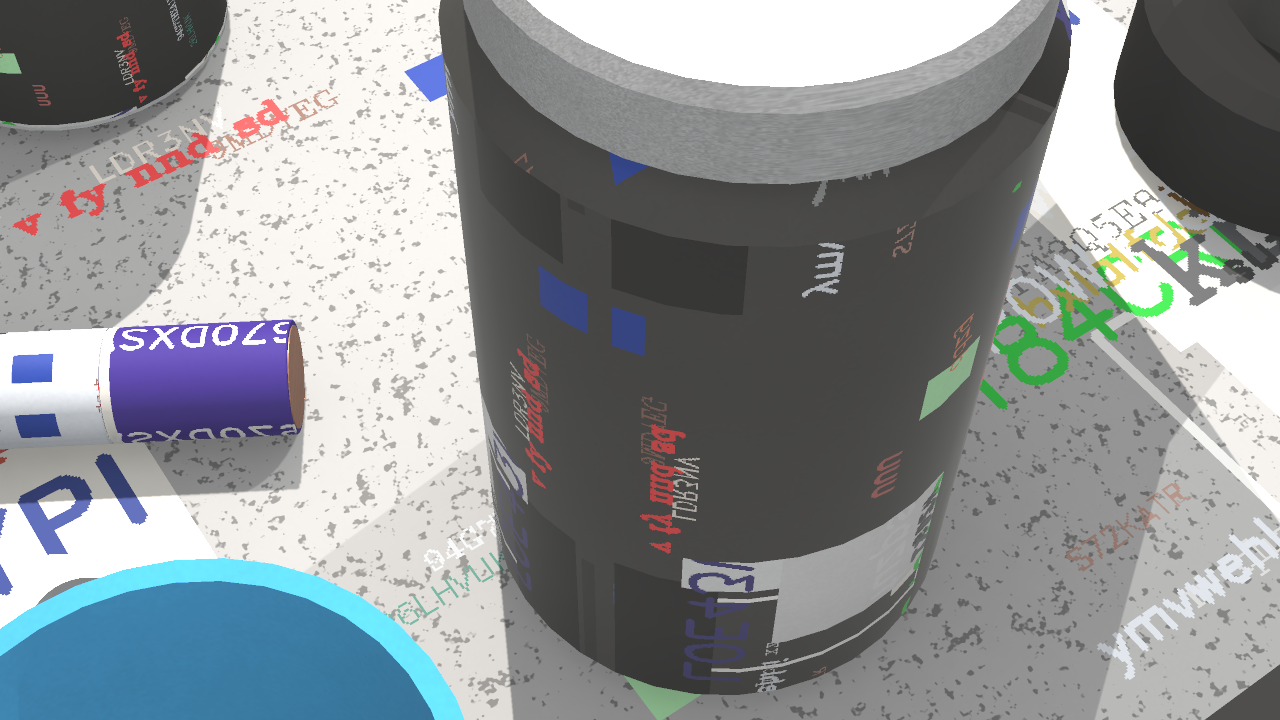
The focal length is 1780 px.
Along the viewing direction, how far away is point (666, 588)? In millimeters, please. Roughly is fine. ~266 mm
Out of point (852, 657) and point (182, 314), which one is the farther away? Point (182, 314)
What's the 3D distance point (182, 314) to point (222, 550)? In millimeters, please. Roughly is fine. ~55 mm
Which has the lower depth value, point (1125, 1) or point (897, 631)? Point (897, 631)
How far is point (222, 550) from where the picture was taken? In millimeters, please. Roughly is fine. ~315 mm
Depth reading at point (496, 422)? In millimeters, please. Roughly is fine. ~268 mm
